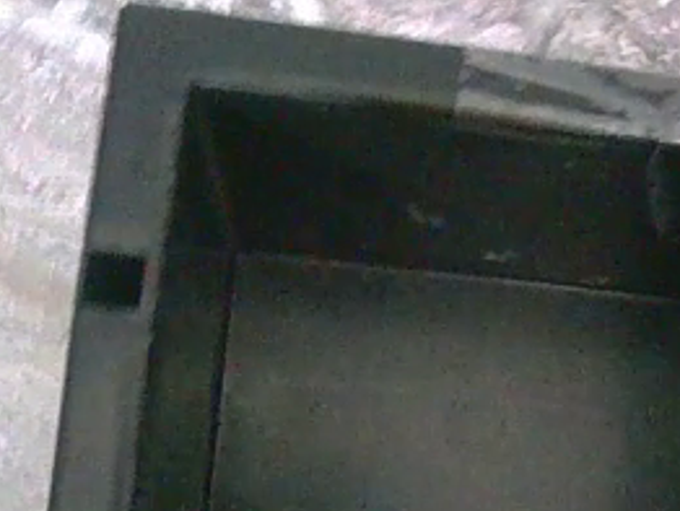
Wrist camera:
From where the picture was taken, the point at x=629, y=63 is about 0.22 metres away.
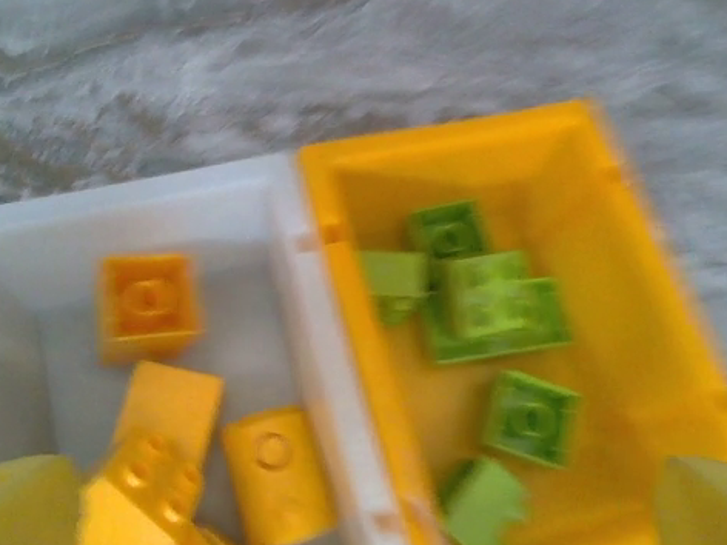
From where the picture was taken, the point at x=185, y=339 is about 0.23 metres away.
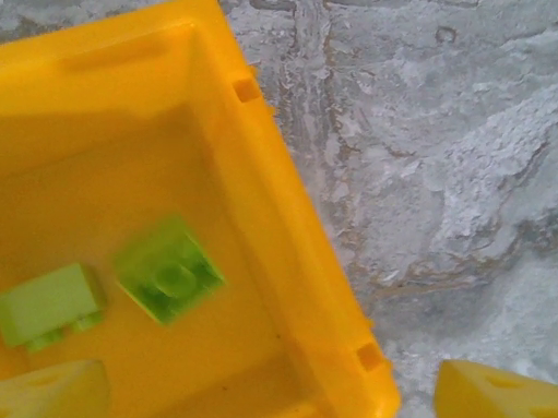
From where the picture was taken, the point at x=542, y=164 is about 0.26 metres away.
